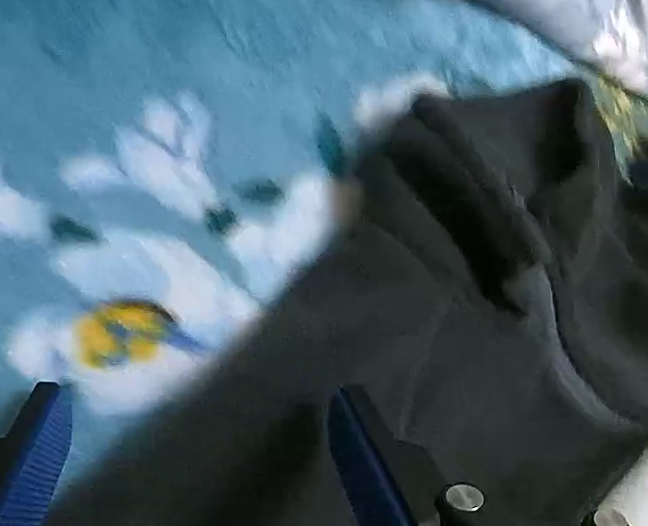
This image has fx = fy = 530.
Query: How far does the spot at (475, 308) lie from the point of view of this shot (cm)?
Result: Estimated at 17.5 centimetres.
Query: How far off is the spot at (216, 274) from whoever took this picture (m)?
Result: 0.132 metres from the camera.
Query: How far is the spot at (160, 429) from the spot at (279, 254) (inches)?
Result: Approximately 2.2 inches.
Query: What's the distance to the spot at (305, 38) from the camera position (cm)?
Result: It's 16.8 centimetres away.
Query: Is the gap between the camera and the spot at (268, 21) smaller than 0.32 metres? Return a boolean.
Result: True
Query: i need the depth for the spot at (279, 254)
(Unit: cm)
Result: About 14.4 centimetres.
